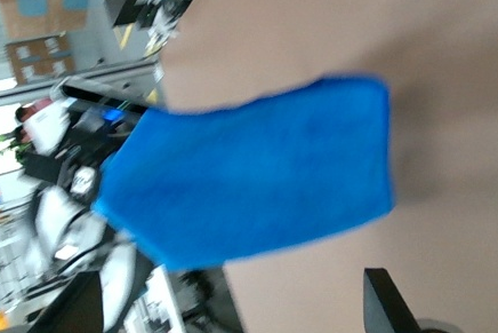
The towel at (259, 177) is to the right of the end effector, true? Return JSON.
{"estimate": true}
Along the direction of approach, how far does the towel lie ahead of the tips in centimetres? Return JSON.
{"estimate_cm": 17}
